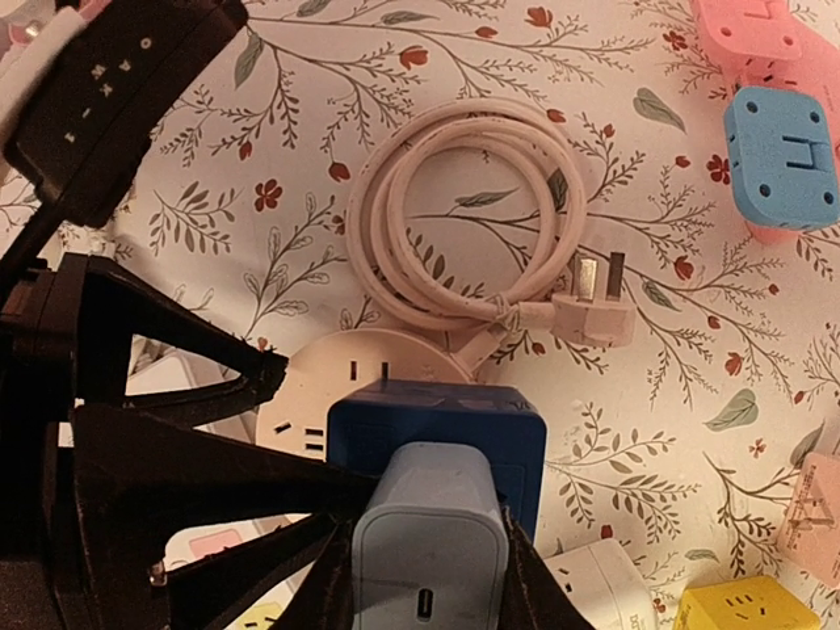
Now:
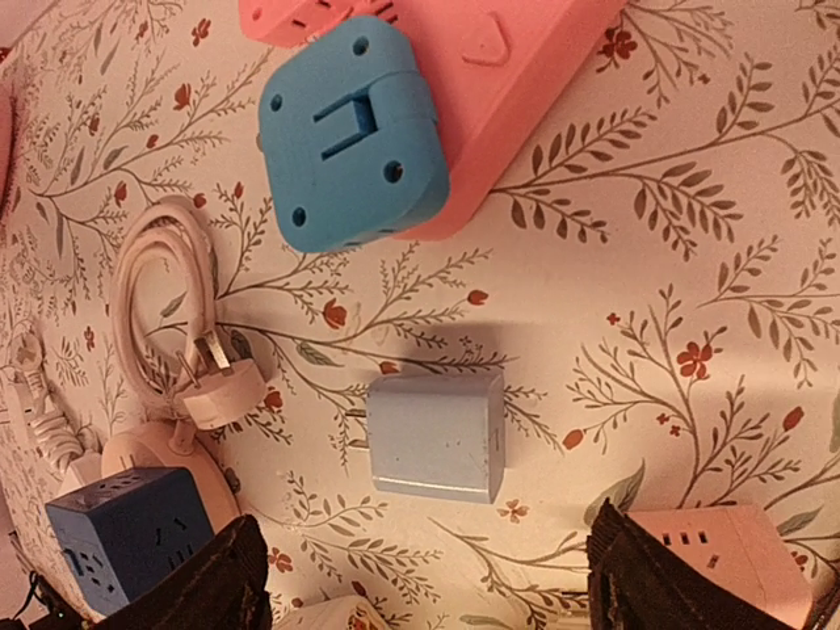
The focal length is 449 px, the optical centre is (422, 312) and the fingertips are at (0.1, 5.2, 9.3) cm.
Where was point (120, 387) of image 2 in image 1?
[314, 269]
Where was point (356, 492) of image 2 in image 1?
[652, 427]
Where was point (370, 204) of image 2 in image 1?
[814, 209]
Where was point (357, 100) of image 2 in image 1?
[805, 144]
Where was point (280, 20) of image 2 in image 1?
[749, 52]
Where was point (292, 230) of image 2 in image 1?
[758, 196]
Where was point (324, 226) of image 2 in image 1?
[782, 206]
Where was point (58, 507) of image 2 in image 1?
[410, 401]
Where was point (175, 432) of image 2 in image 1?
[465, 345]
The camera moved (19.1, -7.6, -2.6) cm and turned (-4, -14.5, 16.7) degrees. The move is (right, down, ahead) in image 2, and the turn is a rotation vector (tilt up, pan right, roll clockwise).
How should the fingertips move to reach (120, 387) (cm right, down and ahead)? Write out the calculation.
In image 1: (314, 269)
Lens distortion: too large to triangulate
Estimated depth ≈ 24.2 cm
Right of the camera ≈ -19.5 cm
Down from the camera ≈ 4.9 cm
Offset = (right, down, depth) - fingertips = (-19.5, 4.9, 24.2) - (0.1, 5.2, 9.3) = (-19.6, -0.3, 14.9) cm
Is that point where the fingertips would close? no
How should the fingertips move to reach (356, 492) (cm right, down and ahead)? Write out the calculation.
In image 1: (652, 427)
Lens distortion: too large to triangulate
Estimated depth ≈ 18.3 cm
Right of the camera ≈ -2.9 cm
Down from the camera ≈ 7.8 cm
Offset = (right, down, depth) - fingertips = (-2.9, 7.8, 18.3) - (0.1, 5.2, 9.3) = (-3.0, 2.6, 9.0) cm
Is that point where the fingertips would close? no
